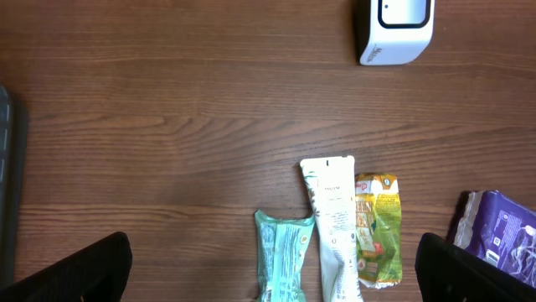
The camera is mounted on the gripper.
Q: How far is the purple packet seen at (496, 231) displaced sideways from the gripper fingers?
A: 28.2 cm right
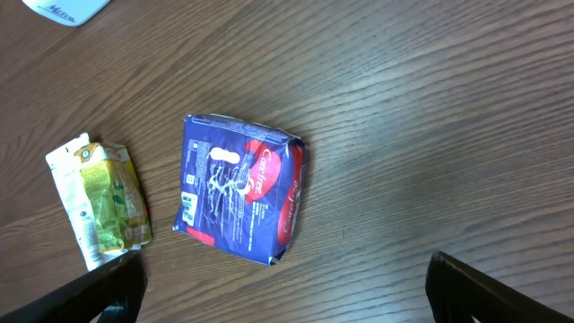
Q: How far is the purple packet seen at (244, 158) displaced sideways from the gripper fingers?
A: 3.8 cm left
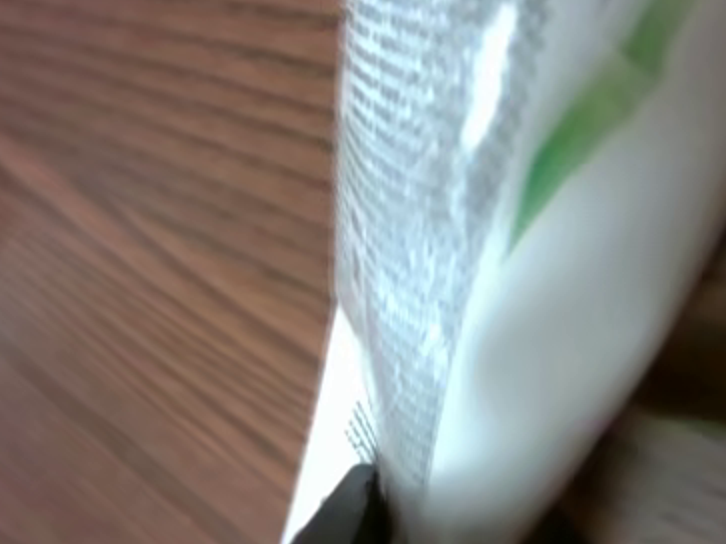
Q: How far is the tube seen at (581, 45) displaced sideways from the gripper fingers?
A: 1.7 cm right
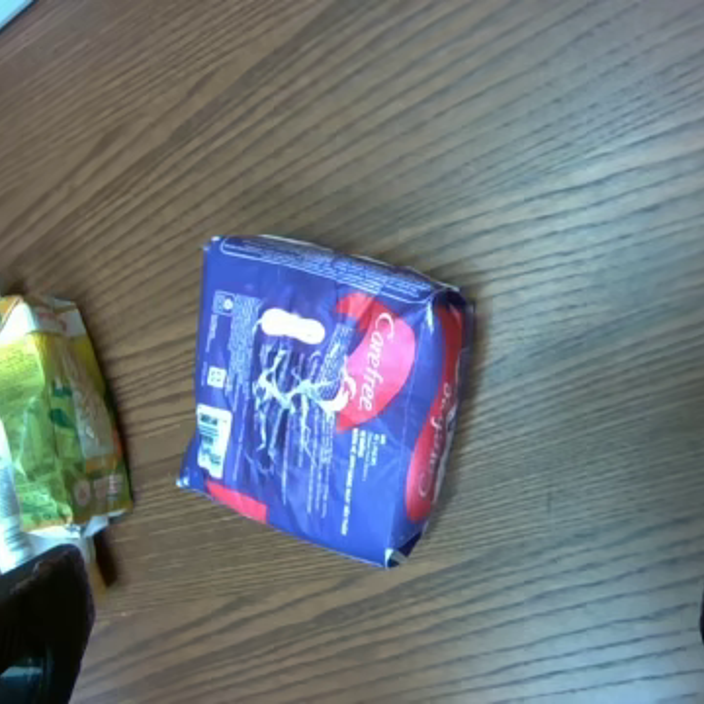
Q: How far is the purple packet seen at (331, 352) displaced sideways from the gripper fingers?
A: 2.7 cm left
